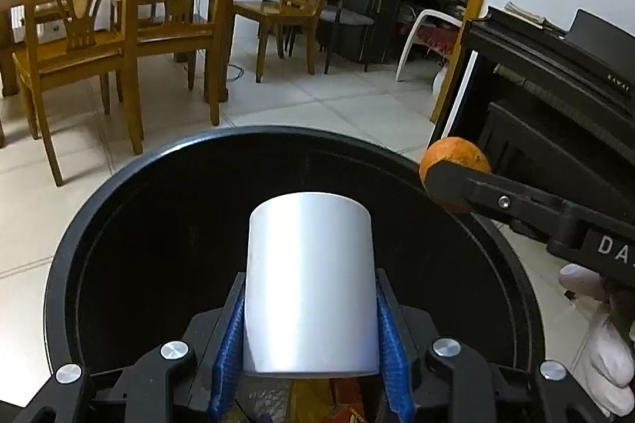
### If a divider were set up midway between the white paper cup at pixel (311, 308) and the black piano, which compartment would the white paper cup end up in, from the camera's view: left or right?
Left

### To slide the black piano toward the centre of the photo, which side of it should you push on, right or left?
Right

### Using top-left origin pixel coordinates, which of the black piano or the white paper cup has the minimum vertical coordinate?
The black piano

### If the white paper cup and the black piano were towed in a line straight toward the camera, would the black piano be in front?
No

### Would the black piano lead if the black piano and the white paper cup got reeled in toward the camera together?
No

